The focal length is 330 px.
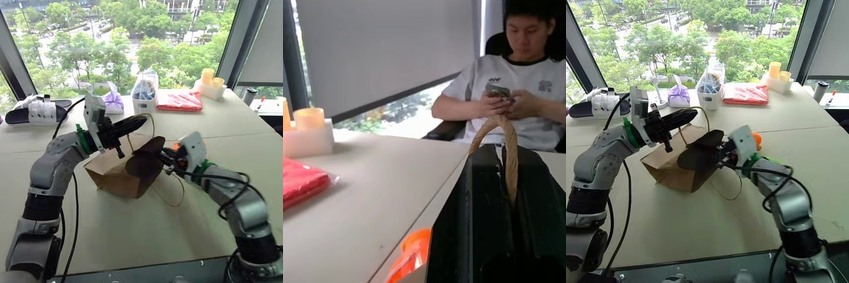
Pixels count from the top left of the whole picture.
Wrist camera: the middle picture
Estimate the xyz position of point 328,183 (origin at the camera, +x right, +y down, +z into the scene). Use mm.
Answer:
(-165, 72, 597)

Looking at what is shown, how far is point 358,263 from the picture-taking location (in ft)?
1.373

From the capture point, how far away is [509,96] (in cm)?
101.6

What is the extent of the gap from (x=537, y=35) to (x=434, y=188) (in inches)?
29.81

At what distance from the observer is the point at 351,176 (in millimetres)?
644

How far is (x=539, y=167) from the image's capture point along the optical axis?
0.074 metres

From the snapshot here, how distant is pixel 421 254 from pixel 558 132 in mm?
845

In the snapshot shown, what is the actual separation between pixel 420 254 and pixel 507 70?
98.5 centimetres

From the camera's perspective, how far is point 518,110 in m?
1.014

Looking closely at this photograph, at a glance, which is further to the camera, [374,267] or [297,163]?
[297,163]

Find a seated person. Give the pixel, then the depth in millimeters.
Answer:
[528,79], 1156 millimeters

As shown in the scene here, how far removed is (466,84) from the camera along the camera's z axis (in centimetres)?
126.6

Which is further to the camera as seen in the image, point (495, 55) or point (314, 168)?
point (495, 55)

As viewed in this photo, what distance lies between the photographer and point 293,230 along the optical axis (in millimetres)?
492

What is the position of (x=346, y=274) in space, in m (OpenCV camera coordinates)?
(-0.090, 0.155, 0.403)

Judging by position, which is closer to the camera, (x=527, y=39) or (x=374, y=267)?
(x=374, y=267)

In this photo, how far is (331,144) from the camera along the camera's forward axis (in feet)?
2.434

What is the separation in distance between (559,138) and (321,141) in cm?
74.5
